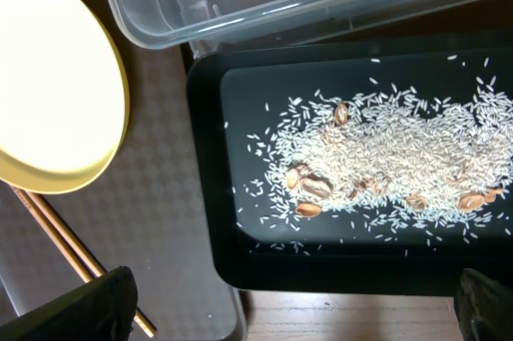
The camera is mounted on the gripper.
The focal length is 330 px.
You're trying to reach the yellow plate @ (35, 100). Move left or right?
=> For the yellow plate @ (35, 100), it's left.
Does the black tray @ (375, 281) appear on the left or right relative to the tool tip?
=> Hmm, right.
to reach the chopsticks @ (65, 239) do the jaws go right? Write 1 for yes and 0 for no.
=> 0
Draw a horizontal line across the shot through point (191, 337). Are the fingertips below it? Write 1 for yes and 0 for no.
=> 0.
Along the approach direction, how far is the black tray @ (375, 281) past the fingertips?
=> 0.140 m more.
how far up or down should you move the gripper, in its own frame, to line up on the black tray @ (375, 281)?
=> It's 0.122 m down in the gripper's frame.
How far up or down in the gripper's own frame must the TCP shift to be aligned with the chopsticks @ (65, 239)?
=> Shift 0.123 m down.
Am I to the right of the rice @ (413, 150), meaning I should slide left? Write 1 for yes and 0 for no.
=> 0
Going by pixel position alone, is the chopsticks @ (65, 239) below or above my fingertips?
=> In the frame, the chopsticks @ (65, 239) is above the fingertips.
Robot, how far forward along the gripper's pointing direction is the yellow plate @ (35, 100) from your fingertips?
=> 0.216 m ahead.
